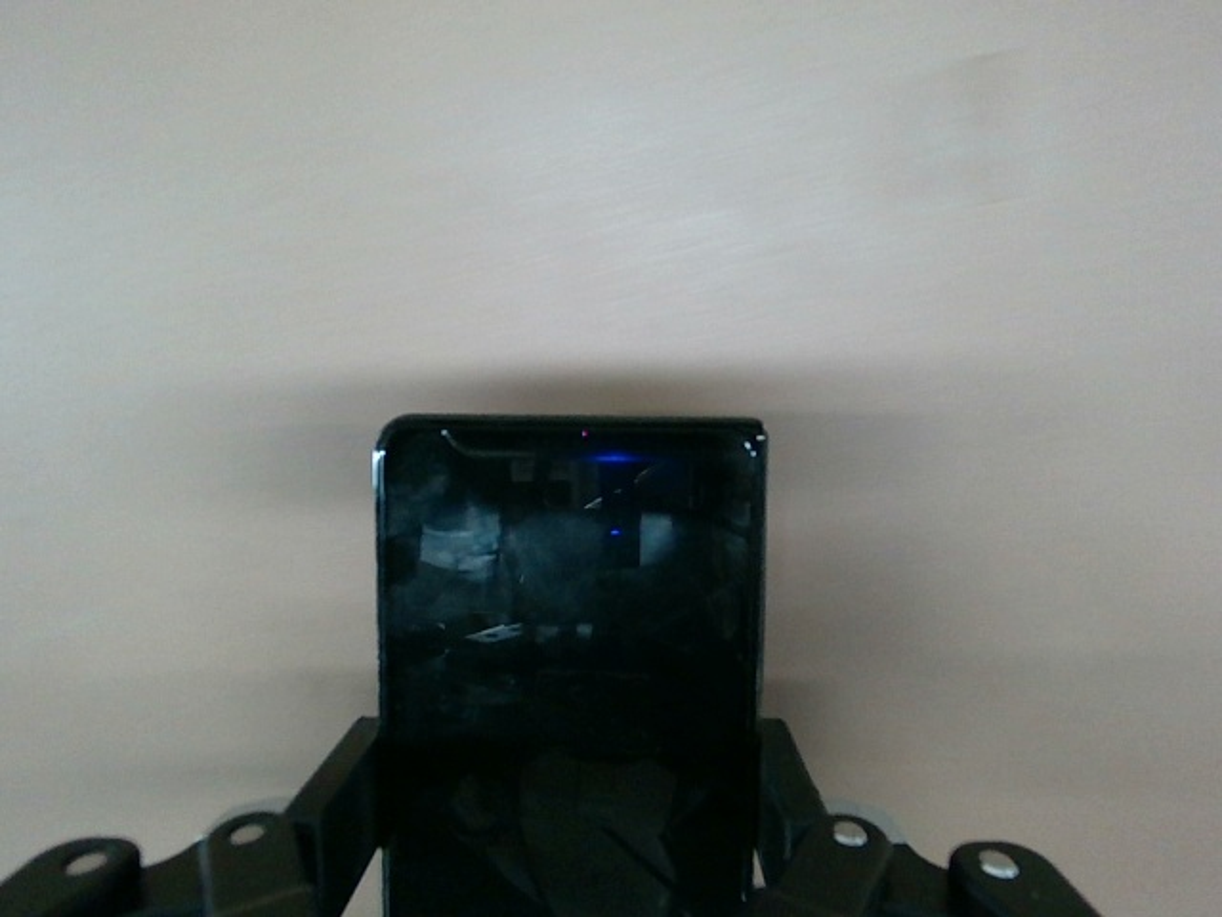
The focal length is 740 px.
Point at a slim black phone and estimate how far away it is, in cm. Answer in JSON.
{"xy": [569, 562], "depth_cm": 13.1}
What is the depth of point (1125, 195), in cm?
15.3
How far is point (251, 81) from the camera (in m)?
0.156
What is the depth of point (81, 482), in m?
0.177
